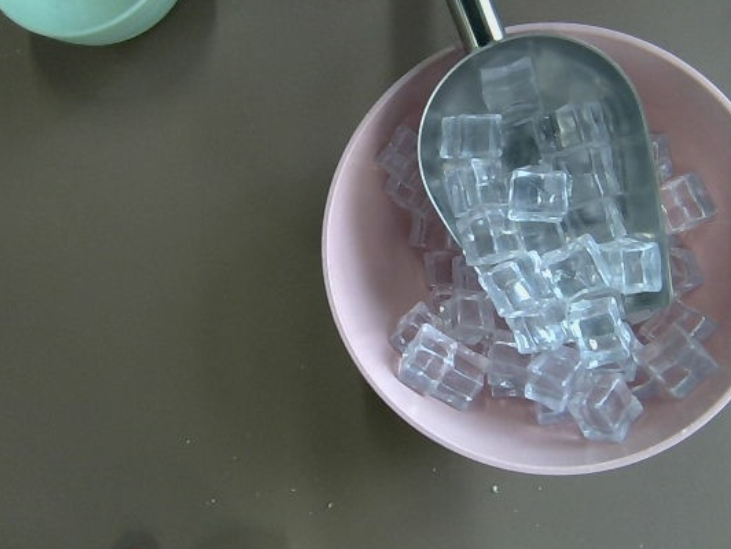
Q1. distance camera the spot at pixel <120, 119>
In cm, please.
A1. 42.4 centimetres.

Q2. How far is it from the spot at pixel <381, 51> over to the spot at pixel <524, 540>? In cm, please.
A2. 30.4 centimetres.

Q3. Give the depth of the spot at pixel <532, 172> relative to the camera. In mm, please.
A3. 284 millimetres.

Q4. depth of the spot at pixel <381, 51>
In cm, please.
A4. 39.6 centimetres.

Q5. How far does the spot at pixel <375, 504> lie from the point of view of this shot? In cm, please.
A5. 38.3 centimetres.

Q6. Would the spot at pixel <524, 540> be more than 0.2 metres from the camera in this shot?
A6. Yep.

